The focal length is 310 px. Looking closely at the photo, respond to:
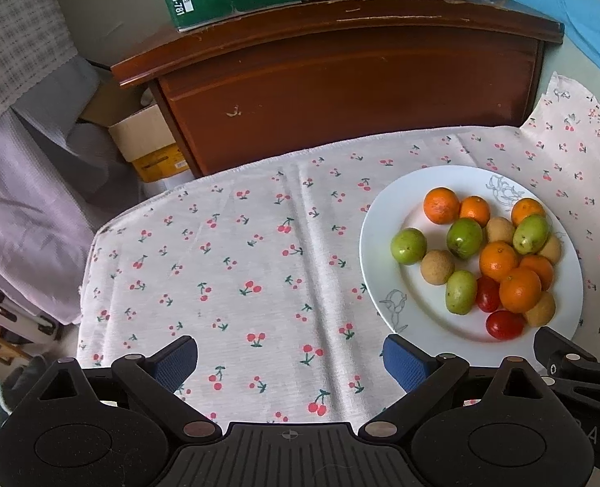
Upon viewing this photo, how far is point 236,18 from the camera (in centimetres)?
20.5

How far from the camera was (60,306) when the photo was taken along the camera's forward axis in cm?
44.1

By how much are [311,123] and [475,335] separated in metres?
0.257

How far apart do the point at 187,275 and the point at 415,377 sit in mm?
223

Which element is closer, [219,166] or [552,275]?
[552,275]

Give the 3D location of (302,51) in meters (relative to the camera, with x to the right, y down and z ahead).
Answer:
(0.004, -0.177, 0.247)

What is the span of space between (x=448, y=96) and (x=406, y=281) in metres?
0.230

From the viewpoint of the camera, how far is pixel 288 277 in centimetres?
25.0

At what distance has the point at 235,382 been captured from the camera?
202 mm

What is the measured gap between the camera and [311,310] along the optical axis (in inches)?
8.98

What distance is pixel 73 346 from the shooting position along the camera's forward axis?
2.003 ft

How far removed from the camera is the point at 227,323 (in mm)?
233

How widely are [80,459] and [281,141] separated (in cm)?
33.0

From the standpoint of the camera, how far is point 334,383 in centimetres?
19.3

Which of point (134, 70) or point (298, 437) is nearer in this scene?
point (298, 437)

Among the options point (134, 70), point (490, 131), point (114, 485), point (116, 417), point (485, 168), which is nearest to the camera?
point (114, 485)

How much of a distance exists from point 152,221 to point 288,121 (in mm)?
184

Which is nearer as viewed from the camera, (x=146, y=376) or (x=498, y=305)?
(x=146, y=376)

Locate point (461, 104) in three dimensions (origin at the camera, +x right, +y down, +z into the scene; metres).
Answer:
(0.190, -0.167, 0.306)

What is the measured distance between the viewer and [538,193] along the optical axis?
10.15 inches

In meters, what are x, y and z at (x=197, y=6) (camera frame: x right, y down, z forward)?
(-0.083, -0.202, 0.193)

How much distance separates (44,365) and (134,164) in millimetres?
559

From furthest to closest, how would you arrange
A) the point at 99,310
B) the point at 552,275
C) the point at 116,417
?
the point at 99,310 → the point at 552,275 → the point at 116,417
